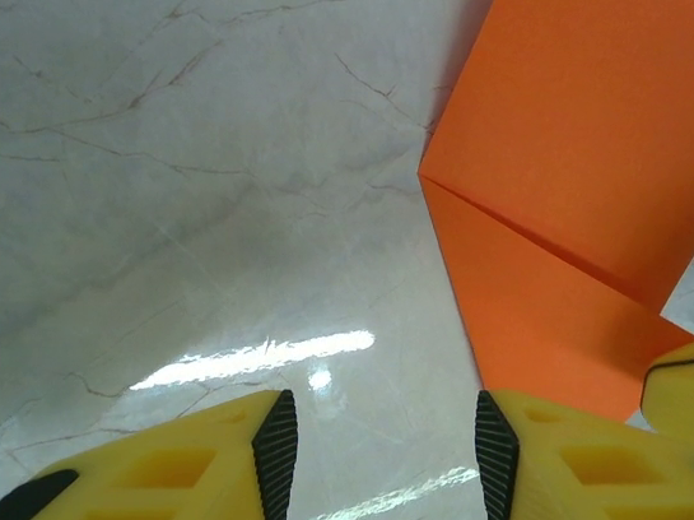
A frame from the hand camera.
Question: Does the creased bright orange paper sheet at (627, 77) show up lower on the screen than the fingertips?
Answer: No.

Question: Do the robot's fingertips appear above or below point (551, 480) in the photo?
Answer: The robot's fingertips appear above point (551, 480) in the photo.

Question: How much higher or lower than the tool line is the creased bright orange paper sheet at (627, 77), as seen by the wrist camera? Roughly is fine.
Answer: 49 millimetres up in the tool frame.

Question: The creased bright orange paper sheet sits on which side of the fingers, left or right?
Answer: Right, that's it.

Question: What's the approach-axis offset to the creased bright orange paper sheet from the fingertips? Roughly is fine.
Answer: About 76 millimetres, forward only.

